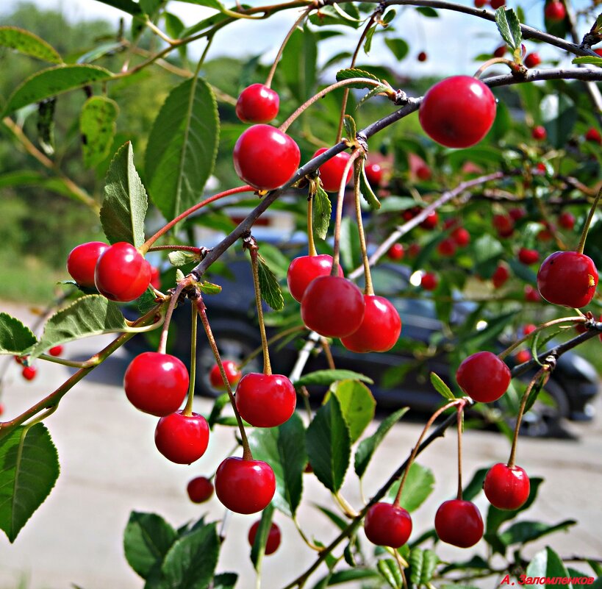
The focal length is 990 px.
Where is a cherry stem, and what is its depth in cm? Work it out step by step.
Pixel: (223, 376)
Opposite edges: (198, 296), (251, 459)
Size in pixels = sqrt((251 - 198)^2 + (459 - 296)^2) = 171 px
Physical size: about 4.2 cm
Distance = focal length * physical size / size in pixels = 990 * 4.2 / 171 = 24.3 cm
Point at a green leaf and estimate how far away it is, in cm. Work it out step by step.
Pixel: (183, 147)
Opposite edges: (167, 218), (198, 78)
Size in pixels = sqrt((198 - 167)^2 + (218 - 78)^2) = 143 px
Physical size: about 4.9 cm
Distance = focal length * physical size / size in pixels = 990 * 4.9 / 143 = 33.9 cm
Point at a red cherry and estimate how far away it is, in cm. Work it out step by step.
Pixel: (458, 112)
Opposite edges: (423, 125), (495, 98)
Size in pixels = sqrt((495 - 423)^2 + (125 - 98)^2) = 77 px
Physical size: about 1.8 cm
Distance = focal length * physical size / size in pixels = 990 * 1.8 / 77 = 23.1 cm
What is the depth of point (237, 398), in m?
0.26
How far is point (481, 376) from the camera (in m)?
0.29
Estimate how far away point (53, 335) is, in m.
0.22
